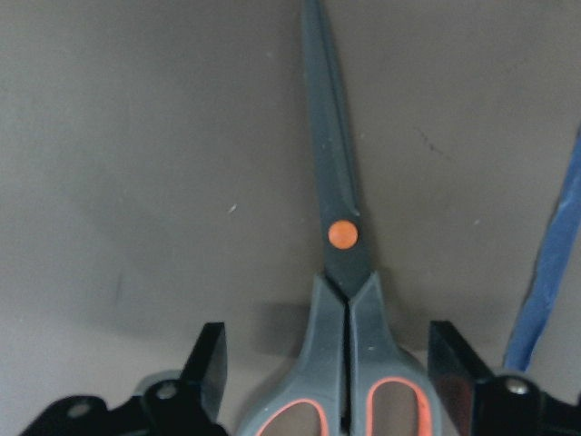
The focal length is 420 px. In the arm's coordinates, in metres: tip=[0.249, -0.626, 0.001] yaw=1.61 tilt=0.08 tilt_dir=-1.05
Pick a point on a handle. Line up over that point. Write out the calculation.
Handle: at (311, 383)
Spot straight below the gripper: (325, 370)
Offset right in the image ≈ -0.005 m
Offset up in the image ≈ -0.003 m
Image right, in the arm's axes = (cos(yaw), sin(yaw)) = (cos(1.61), sin(1.61)) = (-0.039, 0.999)
Image up, in the arm's axes = (-sin(yaw), cos(yaw)) = (-0.999, -0.039)
Move = offset right · image right + offset up · image up = -0.005 · (-0.039, 0.999) + (-0.003) · (-0.999, -0.039) = (0.003, -0.005) m
New position = tip + move = (0.249, -0.626) + (0.003, -0.005) = (0.252, -0.631) m
Length of the move = √(0.003² + (-0.005)²) = 0.006 m
Lined up before the move (within 0.02 m)? 0.006 < 0.02, so yes
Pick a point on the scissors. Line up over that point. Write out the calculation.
Scissors: at (349, 356)
Spot straight below the gripper: (325, 370)
Offset right in the image ≈ 0.009 m
Offset up in the image ≈ 0.006 m
Image right, in the arm's axes = (cos(yaw), sin(yaw)) = (cos(1.61), sin(1.61)) = (-0.039, 0.999)
Image up, in the arm's axes = (-sin(yaw), cos(yaw)) = (-0.999, -0.039)
Move = offset right · image right + offset up · image up = 0.009 · (-0.039, 0.999) + 0.006 · (-0.999, -0.039) = (-0.006, 0.009) m
New position = tip + move = (0.249, -0.626) + (-0.006, 0.009) = (0.243, -0.617) m
Length of the move = √((-0.006)² + 0.009²) = 0.011 m
Lined up before the move (within 0.02 m)? 0.011 < 0.02, so yes
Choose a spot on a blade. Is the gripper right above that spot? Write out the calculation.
Blade: at (348, 268)
Spot straight below the gripper: (325, 370)
Offset right in the image ≈ 0.008 m
Offset up in the image ≈ 0.040 m
Image right, in the arm's axes = (cos(yaw), sin(yaw)) = (cos(1.61), sin(1.61)) = (-0.039, 0.999)
Image up, in the arm's axes = (-sin(yaw), cos(yaw)) = (-0.999, -0.039)
Move = offset right · image right + offset up · image up = 0.008 · (-0.039, 0.999) + 0.040 · (-0.999, -0.039) = (-0.040, 0.006) m
New position = tip + move = (0.249, -0.626) + (-0.040, 0.006) = (0.209, -0.620) m
Length of the move = √((-0.040)² + 0.006²) = 0.040 m
Lined up (within 0.02 m)? 0.040 ≥ 0.02, so no
